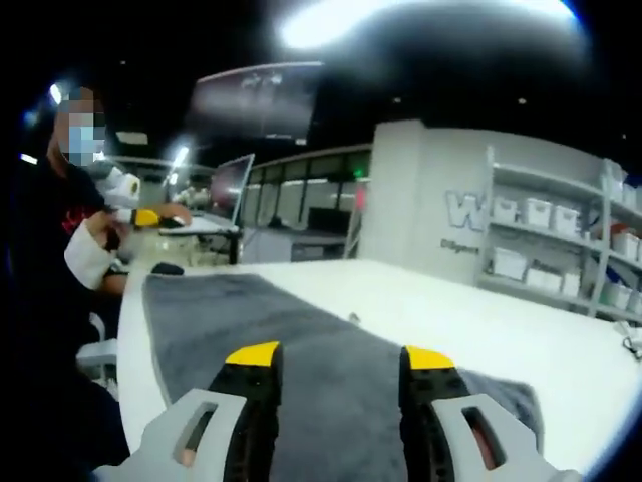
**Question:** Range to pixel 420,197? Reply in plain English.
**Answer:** The distance from the camera to pixel 420,197 is 261 centimeters.

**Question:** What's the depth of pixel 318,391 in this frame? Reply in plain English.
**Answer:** The camera is separated from pixel 318,391 by 20 centimeters.

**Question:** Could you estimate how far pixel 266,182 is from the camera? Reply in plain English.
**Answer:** In camera coordinates, pixel 266,182 has a depth of 535 centimeters.

